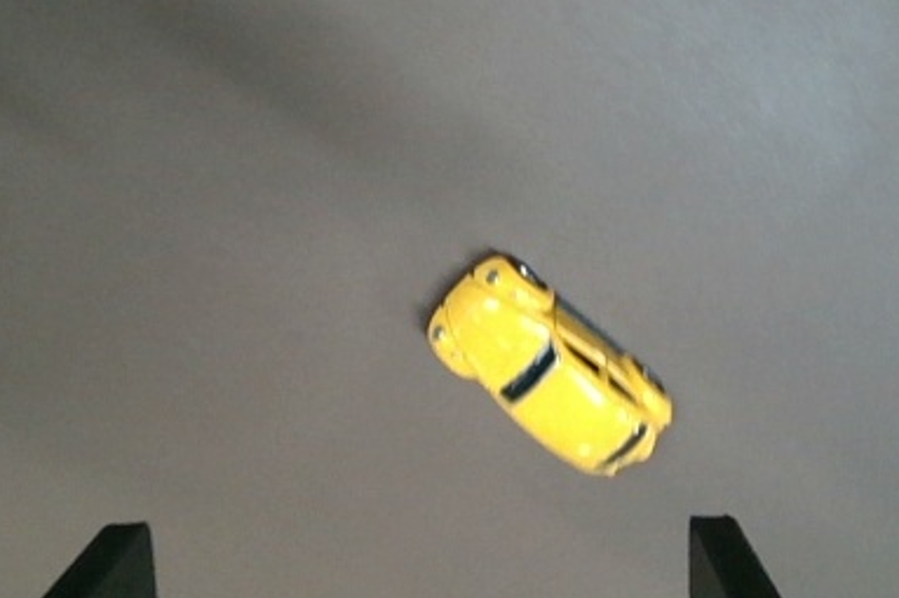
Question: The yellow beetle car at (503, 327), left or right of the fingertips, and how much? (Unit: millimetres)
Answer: right by 19 mm

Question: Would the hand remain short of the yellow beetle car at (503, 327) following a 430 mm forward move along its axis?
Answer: no

